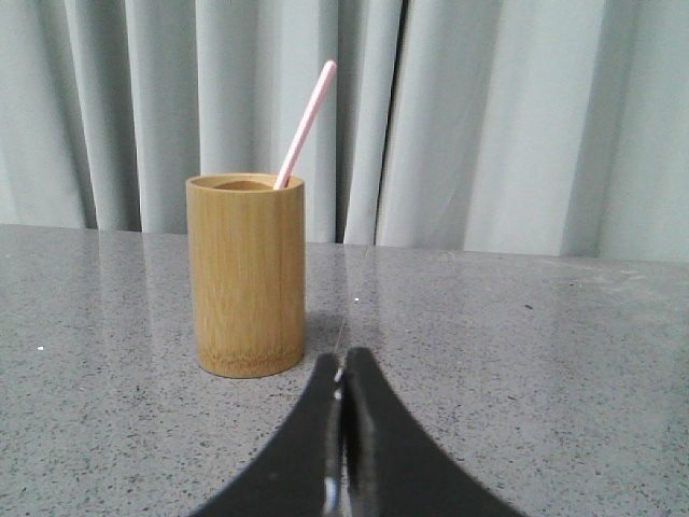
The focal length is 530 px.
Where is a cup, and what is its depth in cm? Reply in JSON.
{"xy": [244, 225], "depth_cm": 32.5}
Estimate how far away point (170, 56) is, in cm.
69.6
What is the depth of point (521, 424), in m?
0.316
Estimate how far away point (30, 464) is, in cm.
27.1
